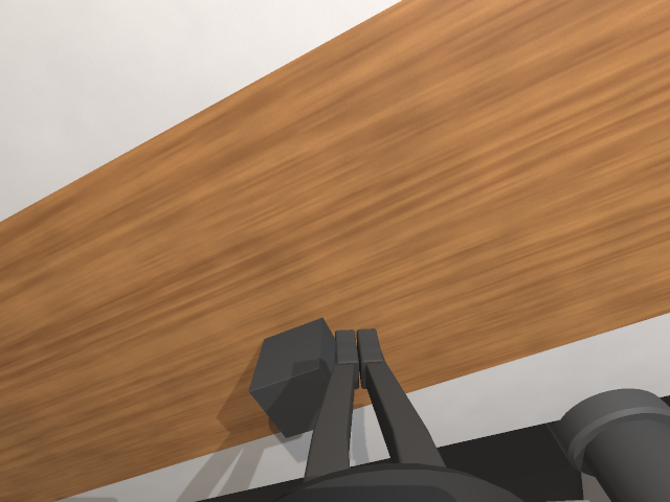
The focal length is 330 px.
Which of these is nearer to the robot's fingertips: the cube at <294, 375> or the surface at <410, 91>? the cube at <294, 375>
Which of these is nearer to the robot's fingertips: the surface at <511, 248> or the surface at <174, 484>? the surface at <511, 248>
